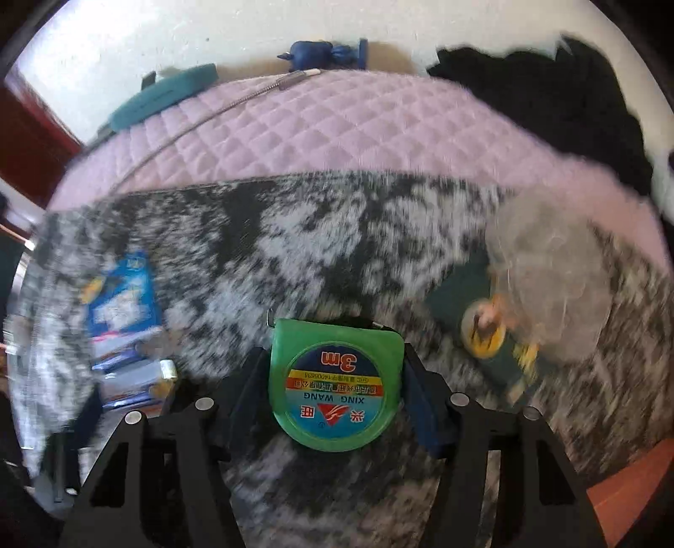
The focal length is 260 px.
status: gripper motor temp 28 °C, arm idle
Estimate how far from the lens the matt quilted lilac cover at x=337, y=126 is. 158 millimetres or so.
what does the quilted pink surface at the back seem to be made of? It looks like padded, stitched fabric.
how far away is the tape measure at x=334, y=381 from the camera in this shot I'd estimate 94 millimetres.
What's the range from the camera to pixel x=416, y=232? Somewhere near 128 millimetres.
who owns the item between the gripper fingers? can't tell from the photo
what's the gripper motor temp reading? 28 °C
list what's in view green tape measure, black gripper fingers, blue packet, pink quilted fabric, black cloth, teal object, small dark blue object, translucent greyish item, mottled black and white fabric
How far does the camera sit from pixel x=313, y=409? Looks like 92 millimetres.
